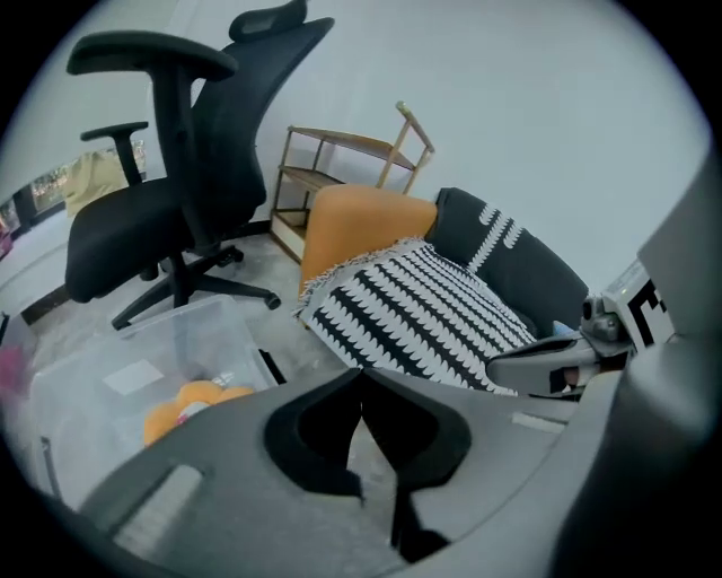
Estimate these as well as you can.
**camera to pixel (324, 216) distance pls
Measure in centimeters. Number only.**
30.4

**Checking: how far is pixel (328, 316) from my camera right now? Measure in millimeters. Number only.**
362

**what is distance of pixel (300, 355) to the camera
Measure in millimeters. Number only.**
600

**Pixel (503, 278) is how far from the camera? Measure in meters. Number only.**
0.590

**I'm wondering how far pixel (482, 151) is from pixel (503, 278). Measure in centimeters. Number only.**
56.1

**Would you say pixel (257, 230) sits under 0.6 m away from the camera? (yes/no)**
no

